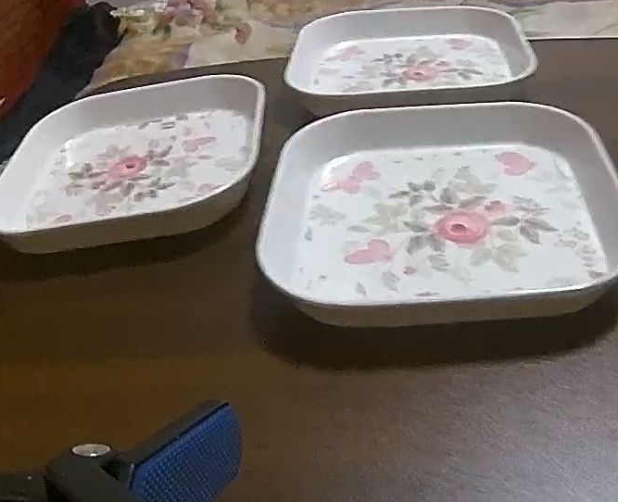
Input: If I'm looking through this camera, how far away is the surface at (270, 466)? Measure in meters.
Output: 0.213
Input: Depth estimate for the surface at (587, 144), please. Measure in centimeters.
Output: 30.6
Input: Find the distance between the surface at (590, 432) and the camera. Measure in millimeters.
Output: 200
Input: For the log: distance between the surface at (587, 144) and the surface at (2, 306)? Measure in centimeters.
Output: 28.9
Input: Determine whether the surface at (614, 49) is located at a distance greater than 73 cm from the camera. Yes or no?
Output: No.
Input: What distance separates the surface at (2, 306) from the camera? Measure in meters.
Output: 0.307
